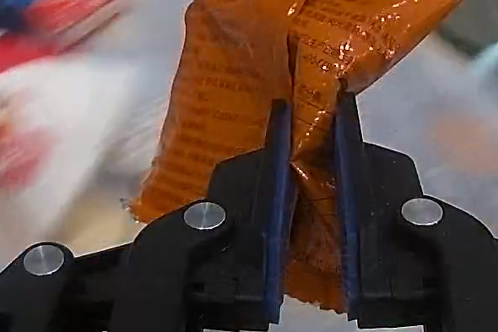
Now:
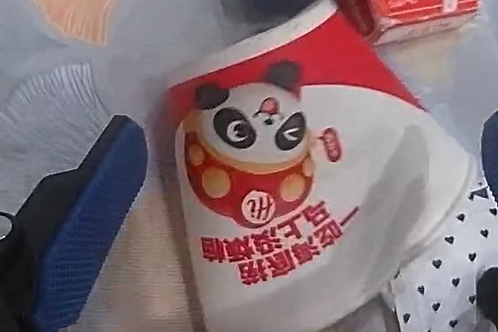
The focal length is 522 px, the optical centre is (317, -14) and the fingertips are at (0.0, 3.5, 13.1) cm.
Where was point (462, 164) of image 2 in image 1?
[116, 79]
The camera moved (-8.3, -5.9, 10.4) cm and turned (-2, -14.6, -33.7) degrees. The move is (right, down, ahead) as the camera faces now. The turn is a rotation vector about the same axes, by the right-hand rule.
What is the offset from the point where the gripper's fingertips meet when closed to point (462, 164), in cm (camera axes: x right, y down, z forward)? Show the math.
In image 1: (116, 79)
Lens distortion: too large to triangulate
Estimated depth ~ 14.0 cm
Right of the camera ~ 4.2 cm
Down from the camera ~ 5.1 cm
Offset = (right, down, depth) - fingertips = (4.2, 5.1, 14.0) - (0.0, 3.5, 13.1) = (4.2, 1.6, 0.9) cm
Would the fingertips close on that exact spot? no
